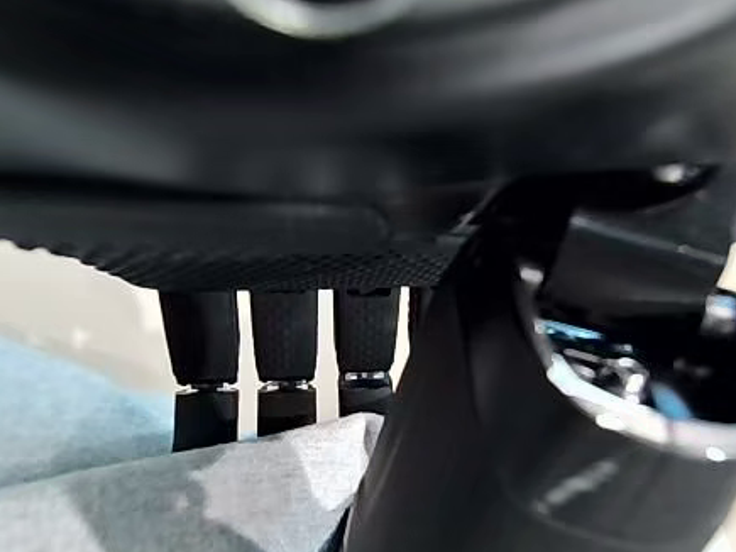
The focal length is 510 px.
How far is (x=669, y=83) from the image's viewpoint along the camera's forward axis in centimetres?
5.4

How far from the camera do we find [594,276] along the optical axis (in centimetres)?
6.5

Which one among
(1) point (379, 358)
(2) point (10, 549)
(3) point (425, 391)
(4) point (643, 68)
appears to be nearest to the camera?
(4) point (643, 68)

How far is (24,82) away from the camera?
5.2 centimetres

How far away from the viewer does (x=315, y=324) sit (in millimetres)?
140

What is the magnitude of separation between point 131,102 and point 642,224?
5.8cm

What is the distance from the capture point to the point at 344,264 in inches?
3.21

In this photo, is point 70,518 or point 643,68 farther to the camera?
point 70,518

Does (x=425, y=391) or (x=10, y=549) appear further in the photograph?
(x=10, y=549)

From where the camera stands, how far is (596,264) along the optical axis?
0.212 feet

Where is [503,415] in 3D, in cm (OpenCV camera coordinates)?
(1.6, 1.7, 6.1)

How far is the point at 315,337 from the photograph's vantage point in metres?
0.145

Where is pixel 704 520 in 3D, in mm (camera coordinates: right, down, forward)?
(40, 29, 59)

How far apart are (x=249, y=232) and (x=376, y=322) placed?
0.077 m

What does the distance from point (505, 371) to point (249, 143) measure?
39 millimetres

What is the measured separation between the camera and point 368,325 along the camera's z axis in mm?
139

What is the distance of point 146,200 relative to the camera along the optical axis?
0.062 meters

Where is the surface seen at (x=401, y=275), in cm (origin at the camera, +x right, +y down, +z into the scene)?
(0.6, 0.0, 9.0)

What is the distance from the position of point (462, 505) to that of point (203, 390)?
0.079m

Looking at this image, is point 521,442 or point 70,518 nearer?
point 521,442

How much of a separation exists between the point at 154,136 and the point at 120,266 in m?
0.032

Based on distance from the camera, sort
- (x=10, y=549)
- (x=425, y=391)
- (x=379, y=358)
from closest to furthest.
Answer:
1. (x=425, y=391)
2. (x=10, y=549)
3. (x=379, y=358)

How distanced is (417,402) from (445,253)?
2.3 cm
